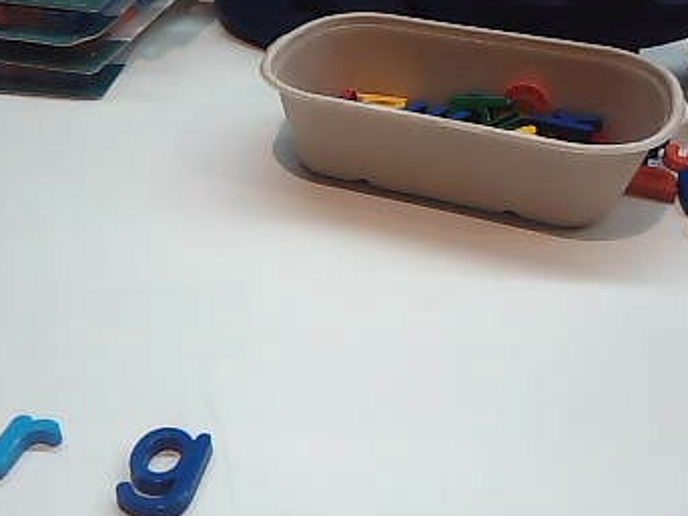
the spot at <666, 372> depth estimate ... 33.2 cm.
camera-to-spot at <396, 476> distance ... 28.6 cm.
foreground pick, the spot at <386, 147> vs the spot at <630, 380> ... The spot at <630, 380>.
